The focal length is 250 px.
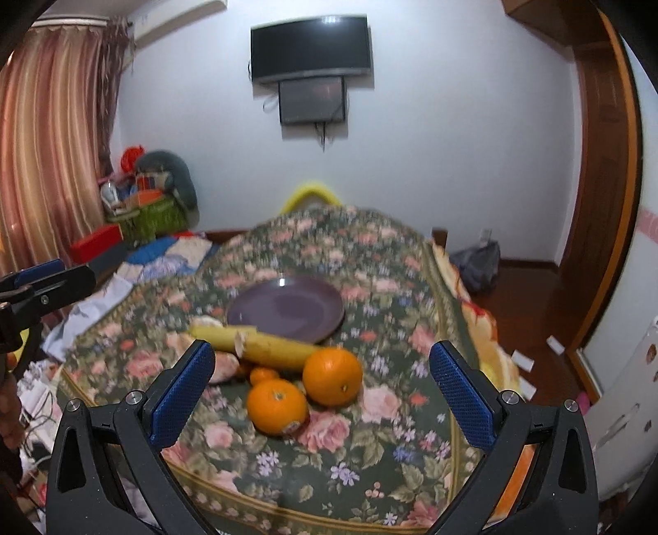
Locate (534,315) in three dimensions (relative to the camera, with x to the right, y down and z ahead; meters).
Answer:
(1.340, 0.267, 1.169)

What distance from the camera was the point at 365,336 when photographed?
0.367m

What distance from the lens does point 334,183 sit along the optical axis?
1.555m

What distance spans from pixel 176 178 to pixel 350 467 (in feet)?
6.129

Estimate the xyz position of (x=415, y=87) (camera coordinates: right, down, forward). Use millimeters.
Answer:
(574, -1124, 1167)

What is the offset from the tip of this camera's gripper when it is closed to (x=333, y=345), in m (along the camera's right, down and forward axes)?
(0.016, 0.065, 0.218)

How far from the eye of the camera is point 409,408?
26.3 cm

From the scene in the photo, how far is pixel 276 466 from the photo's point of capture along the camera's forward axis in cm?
18.6

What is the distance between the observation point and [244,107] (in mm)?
1351

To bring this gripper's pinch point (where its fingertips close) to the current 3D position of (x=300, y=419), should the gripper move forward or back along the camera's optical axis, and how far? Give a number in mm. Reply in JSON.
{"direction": "forward", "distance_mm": 93}

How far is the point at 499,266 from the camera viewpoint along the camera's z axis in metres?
1.668

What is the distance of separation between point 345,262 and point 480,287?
1136 mm

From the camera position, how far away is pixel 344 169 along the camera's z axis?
59.06 inches

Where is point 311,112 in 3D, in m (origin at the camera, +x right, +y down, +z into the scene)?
(-0.054, -0.934, 1.279)

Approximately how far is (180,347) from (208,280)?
23.6 cm

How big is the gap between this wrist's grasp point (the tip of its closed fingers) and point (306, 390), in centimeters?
15.7

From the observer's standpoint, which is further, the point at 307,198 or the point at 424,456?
the point at 307,198

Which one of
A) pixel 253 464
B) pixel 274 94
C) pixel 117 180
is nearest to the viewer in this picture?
pixel 253 464

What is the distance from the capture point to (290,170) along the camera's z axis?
1.542 metres

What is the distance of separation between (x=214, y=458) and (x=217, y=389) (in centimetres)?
9.5

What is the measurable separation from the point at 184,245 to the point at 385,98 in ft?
4.555

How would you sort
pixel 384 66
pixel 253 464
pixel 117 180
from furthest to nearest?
pixel 117 180
pixel 384 66
pixel 253 464

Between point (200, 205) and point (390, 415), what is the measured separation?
1.887m

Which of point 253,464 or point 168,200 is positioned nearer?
point 253,464

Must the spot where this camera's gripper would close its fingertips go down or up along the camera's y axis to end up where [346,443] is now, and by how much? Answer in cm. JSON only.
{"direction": "down", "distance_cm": 13.5}

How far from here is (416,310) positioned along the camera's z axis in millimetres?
423
